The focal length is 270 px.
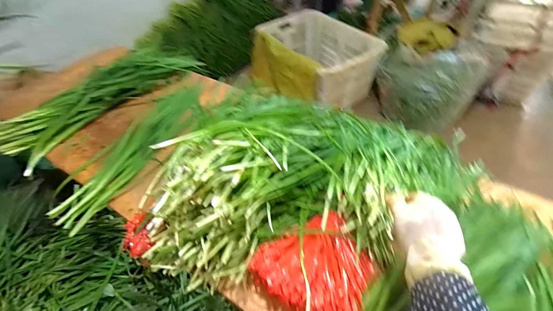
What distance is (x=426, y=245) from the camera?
277 mm

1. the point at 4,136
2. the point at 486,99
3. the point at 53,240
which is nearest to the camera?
the point at 4,136

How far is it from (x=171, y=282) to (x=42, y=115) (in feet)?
1.745

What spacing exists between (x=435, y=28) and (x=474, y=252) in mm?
1478

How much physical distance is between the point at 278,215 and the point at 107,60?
88.5cm

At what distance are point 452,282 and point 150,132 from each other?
674 mm

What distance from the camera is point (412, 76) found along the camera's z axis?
4.822 feet

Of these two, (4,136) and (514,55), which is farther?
(514,55)

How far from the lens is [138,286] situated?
669 mm

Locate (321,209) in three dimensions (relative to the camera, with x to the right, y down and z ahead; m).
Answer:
(0.081, 0.097, 0.490)

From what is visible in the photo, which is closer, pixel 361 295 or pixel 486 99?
pixel 361 295

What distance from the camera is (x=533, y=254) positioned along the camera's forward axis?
0.431m

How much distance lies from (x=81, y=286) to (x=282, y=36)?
67.66 inches

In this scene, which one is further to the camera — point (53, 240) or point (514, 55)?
point (514, 55)

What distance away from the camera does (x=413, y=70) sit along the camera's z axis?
146.5 centimetres

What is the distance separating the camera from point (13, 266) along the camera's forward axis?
2.012ft

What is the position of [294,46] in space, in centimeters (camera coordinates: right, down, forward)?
(12.7, -78.5, 195.4)

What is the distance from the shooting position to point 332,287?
0.387 m

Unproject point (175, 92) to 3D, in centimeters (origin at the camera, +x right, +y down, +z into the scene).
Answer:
(-29.9, -18.5, 80.4)

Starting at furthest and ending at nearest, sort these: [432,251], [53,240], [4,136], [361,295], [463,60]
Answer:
1. [463,60]
2. [53,240]
3. [4,136]
4. [361,295]
5. [432,251]

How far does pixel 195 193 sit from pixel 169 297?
16.78 inches

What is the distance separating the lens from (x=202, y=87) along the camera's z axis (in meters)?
0.820

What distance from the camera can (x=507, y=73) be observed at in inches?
60.97
